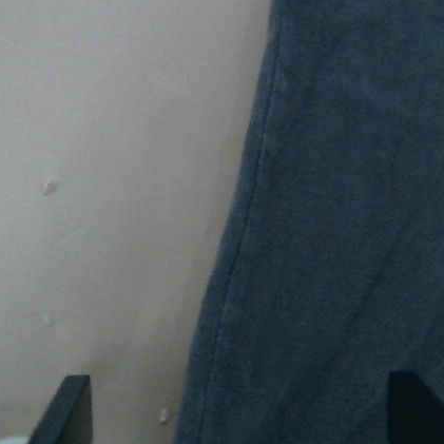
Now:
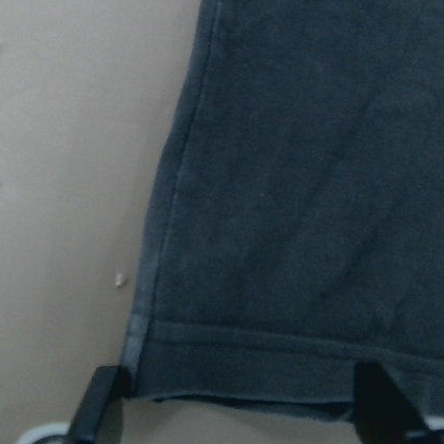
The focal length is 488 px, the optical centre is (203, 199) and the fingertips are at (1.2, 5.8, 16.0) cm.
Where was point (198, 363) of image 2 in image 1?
out of view
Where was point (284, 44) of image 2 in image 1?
[326, 169]
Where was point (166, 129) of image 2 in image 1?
[211, 260]
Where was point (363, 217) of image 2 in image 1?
[401, 342]
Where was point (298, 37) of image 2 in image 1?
[340, 161]
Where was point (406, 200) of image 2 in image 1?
out of view
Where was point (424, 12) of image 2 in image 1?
out of view
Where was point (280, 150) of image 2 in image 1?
[321, 276]
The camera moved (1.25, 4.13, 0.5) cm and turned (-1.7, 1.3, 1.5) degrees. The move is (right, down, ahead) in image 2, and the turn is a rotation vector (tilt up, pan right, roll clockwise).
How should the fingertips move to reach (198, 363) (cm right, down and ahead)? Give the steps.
Same point in image 1: out of view, so can't triangulate
Estimated depth ~ 16.0 cm
Right of the camera = (x - centre x) * depth / focal length = (198 - 203) * 16.0 / 488 = -0.2 cm
Down from the camera = (y - centre y) * depth / focal length = (363 - 199) * 16.0 / 488 = 5.4 cm
Offset = (right, down, depth) - fingertips = (-0.2, 5.4, 16.0) - (1.2, 5.8, 16.0) = (-1.4, -0.4, 0.0) cm
If I closed now, would that point be between the fingertips? yes
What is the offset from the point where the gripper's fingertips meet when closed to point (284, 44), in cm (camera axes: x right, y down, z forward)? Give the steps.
Same point in image 1: (326, 169)
Lens distortion: small
Corrected for the turn = (326, 169) rotated by (1.7, -1.3, -1.5) degrees = (314, 152)
Disparity in y = 152 - 44 = 108 px
Pixels from centre = 152 - 199 = -47 px
Depth = (focal length * move down - pixels from centre * move ahead) / disparity = (488 * 4.13 - (-47) * 0.5) / 108 = (2015.44 - (-23.5)) / 108 = 2038.94 / 108 = 18.9 cm
Right of the camera = (x - centre x) * depth / focal length = (284 - 203) * 18.9 / 488 = 3.1 cm
Down from the camera = (y - centre y) * depth / focal length = (44 - 199) * 18.9 / 488 = -6.0 cm
Offset = (right, down, depth) - fingertips = (3.1, -6.0, 18.9) - (1.2, 5.8, 16.0) = (1.9, -11.8, 2.9) cm
If I closed now, would that point be between the fingertips? no
